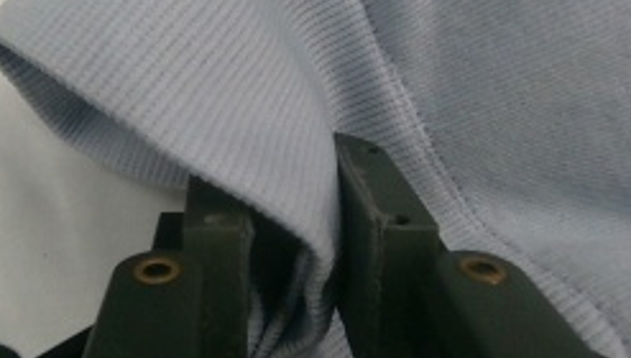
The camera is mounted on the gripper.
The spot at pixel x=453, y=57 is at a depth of 0.084 m.
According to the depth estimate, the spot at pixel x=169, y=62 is 0.068 m from the camera.
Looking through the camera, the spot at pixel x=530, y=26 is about 0.079 m away.
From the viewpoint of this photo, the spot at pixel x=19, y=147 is 0.109 m away.
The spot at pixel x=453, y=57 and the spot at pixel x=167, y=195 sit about 0.054 m from each other.
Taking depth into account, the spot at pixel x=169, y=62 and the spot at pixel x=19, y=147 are 0.061 m apart.
